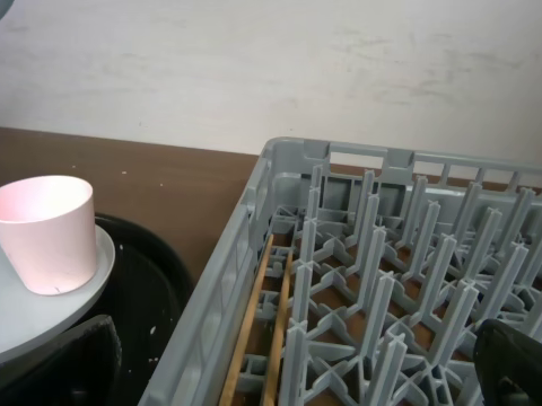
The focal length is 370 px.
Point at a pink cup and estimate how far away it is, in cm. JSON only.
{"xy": [37, 210], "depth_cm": 32.1}
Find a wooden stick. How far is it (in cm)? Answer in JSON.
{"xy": [238, 355], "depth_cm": 26.0}
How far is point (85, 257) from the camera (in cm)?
31.1
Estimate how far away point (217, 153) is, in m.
0.627
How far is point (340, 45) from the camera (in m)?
0.536
